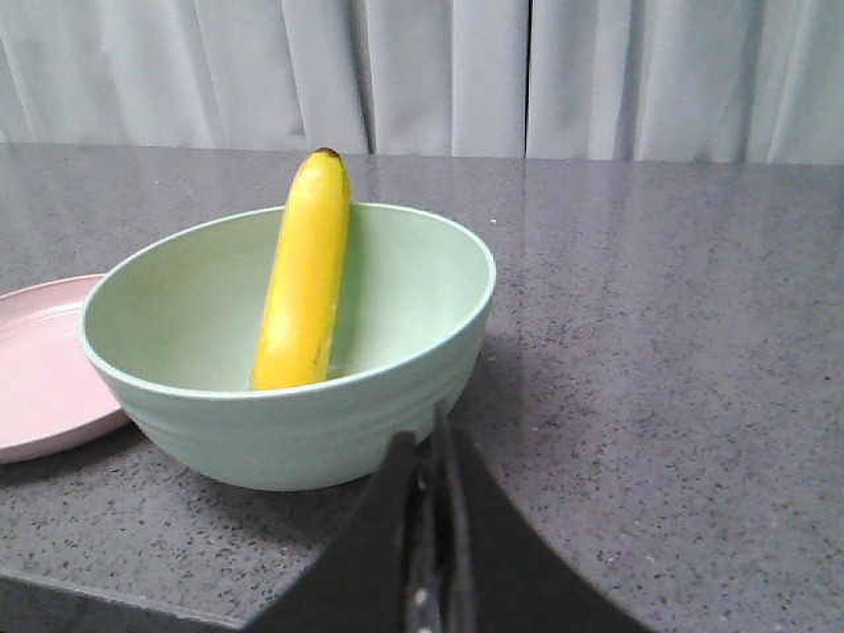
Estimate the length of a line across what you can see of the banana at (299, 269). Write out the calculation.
Physical size ≈ 3.7 cm
Endpoints: (274, 265), (340, 276)
Size in the image = √((340 - 274)² + (276 - 265)²) = 67 px
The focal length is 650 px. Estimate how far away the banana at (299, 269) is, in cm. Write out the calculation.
Depth = focal length · physical size / size in the image = 650 · 3.7 / 67 = 35.9 cm
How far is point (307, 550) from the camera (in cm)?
29.5
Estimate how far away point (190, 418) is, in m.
0.25
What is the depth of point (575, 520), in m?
0.30
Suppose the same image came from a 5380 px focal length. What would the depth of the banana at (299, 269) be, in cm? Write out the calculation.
Depth = focal length · physical size / size in the image = 5380 · 3.7 / 67 = 297.1 cm
